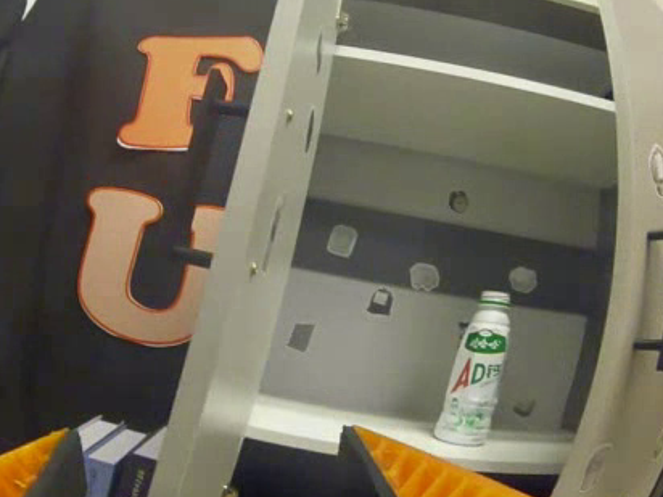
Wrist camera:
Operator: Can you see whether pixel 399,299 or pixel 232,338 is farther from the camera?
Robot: Pixel 399,299.
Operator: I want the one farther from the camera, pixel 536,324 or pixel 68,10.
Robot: Pixel 68,10.
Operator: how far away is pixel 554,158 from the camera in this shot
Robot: 27.7 inches.
